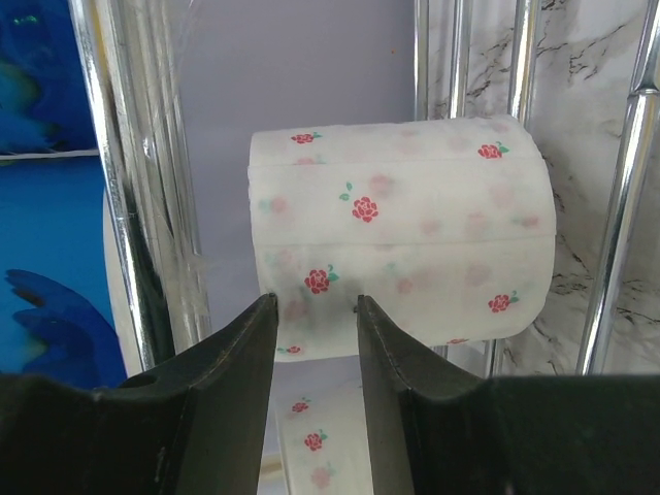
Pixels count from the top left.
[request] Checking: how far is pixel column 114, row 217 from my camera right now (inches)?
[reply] 4
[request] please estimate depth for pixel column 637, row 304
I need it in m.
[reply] 0.17
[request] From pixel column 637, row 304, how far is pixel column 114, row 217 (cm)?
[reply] 20
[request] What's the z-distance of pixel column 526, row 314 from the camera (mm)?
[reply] 168
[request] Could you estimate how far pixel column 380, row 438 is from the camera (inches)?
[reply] 3
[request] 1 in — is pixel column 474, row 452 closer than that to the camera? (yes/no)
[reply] no
